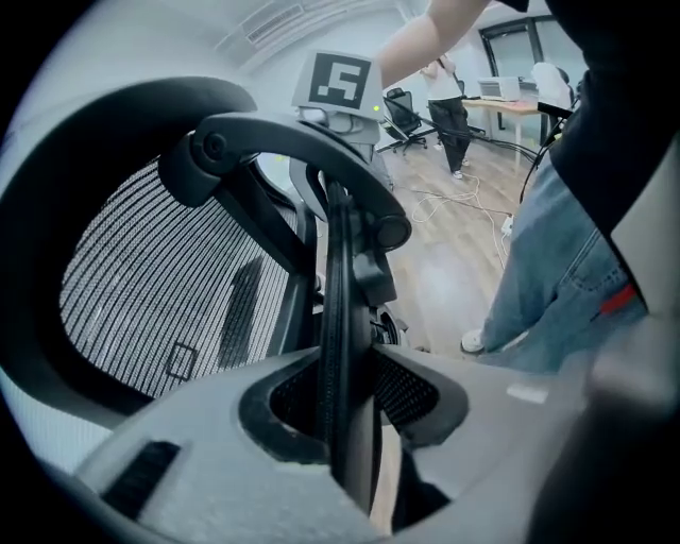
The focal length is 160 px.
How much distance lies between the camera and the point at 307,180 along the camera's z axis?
184mm

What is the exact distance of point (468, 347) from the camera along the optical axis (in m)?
0.70

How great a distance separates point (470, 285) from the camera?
0.89 metres

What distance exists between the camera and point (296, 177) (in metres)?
0.18

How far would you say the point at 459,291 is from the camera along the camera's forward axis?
2.975 ft

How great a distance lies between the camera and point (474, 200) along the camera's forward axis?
4.025 ft

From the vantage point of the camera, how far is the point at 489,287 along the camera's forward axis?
822mm

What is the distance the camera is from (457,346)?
2.399ft
